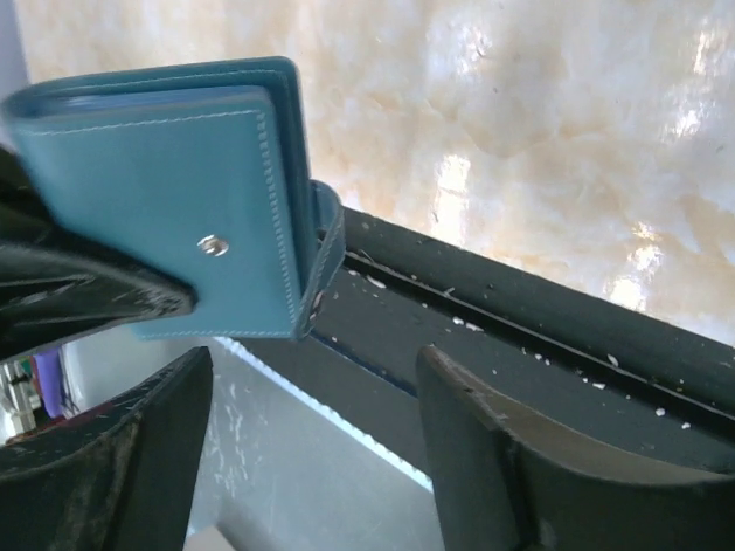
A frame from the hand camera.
fingertip plane to the wallet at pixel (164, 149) - 33 mm
the wallet horizontal side vs hand - left
